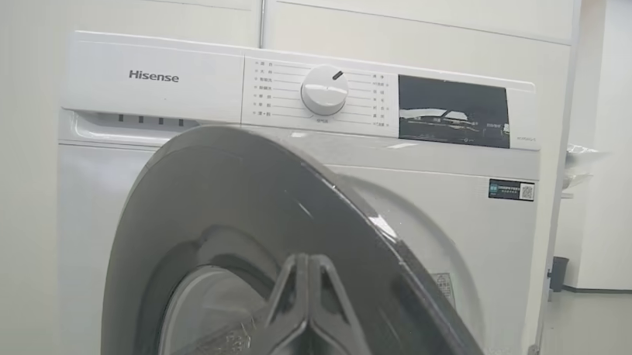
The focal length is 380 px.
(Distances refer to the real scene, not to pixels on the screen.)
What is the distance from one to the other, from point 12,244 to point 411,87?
1.014 metres

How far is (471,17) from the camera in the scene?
1.010 meters

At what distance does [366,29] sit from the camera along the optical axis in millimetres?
974

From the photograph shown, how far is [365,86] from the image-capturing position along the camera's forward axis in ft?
1.292

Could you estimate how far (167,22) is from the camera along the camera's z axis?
0.936 meters

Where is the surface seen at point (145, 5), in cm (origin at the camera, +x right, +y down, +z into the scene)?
(-41.9, -42.5, 93.0)

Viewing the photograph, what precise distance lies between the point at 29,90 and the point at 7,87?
5.6cm

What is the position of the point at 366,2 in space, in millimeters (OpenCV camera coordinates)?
(128, -440, 975)

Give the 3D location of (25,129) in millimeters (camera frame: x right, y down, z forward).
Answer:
(-711, -120, 895)

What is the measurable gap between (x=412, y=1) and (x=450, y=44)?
14.6 centimetres

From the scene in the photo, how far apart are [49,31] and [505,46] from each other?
1.161 m

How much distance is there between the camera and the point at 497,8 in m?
1.019

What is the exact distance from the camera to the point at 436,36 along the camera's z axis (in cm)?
99.7

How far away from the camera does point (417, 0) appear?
99.2cm

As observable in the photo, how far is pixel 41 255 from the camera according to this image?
89.4 centimetres

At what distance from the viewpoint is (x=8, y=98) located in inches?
35.04

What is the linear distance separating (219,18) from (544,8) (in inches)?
33.74

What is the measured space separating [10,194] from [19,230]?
0.305 ft
